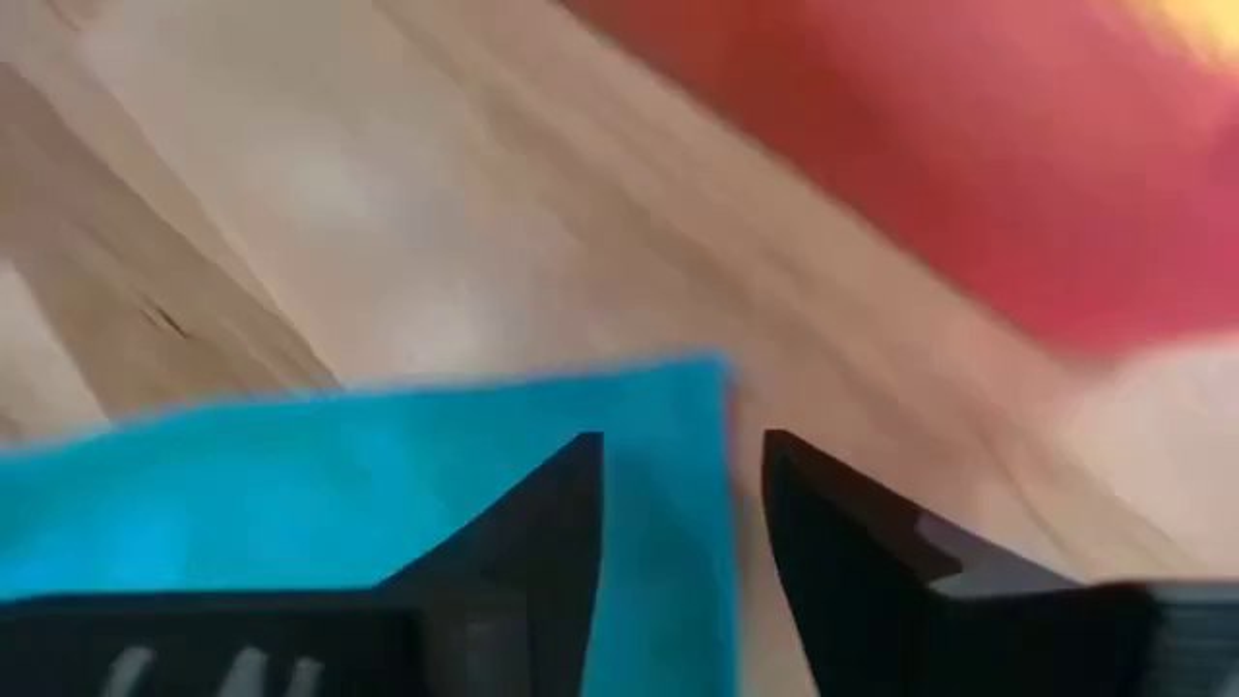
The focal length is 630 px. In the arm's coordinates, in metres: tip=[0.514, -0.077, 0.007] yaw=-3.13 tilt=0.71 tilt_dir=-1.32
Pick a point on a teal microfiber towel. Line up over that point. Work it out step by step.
Teal microfiber towel: at (295, 492)
Going straight down, the gripper lands at: (697, 464)
Error right in the picture ≈ -0.081 m
Error up in the picture ≈ -0.004 m
Picture right, in the arm's axes = (cos(yaw), sin(yaw)) = (cos(-3.13), sin(-3.13)) = (-1.000, -0.012)
Picture up, in the arm's axes = (-sin(yaw), cos(yaw)) = (0.012, -1.000)
Move = error right · picture right + error up · picture up = -0.081 · (-1.000, -0.012) + (-0.004) · (0.012, -1.000) = (0.081, 0.005) m
Target = tip + move = (0.514, -0.077) + (0.081, 0.005) = (0.595, -0.072) m
Length of the move = √(0.081² + 0.005²) = 0.081 m
Lined up already (within 0.02 m)? 0.081 ≥ 0.02, so no
